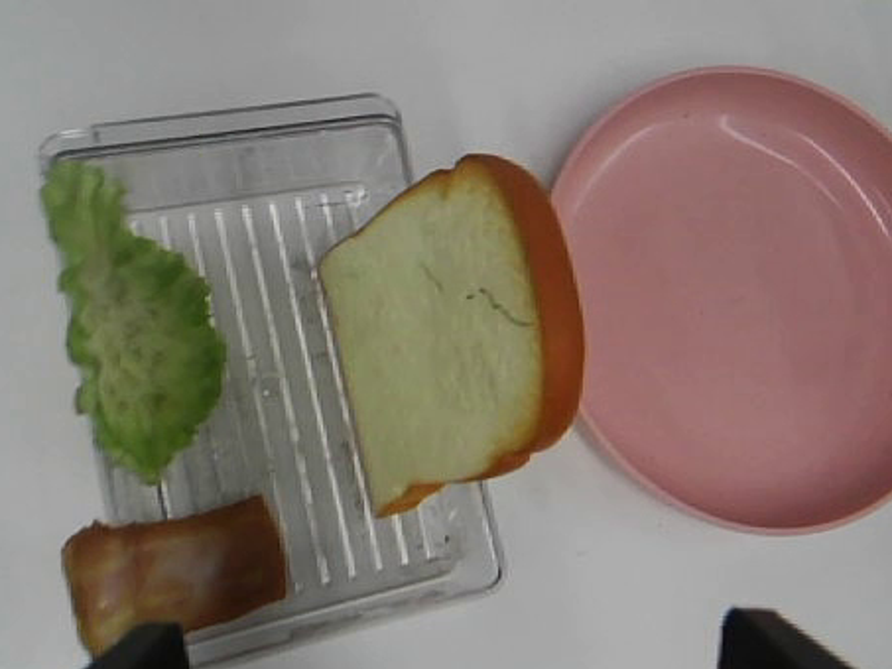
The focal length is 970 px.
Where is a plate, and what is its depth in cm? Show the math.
Location: (763, 246)
Edge pixels: (738, 68), (800, 530)
Size in pixels = √((800 − 738)² + (530 − 68)²) = 466 px
Real size ≈ 20.8 cm
Depth = focal length × real size ÷ size in pixels = 970 × 20.8 ÷ 466 = 43.3 cm
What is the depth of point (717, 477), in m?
0.434
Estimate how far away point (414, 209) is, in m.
0.334
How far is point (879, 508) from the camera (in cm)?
45.8
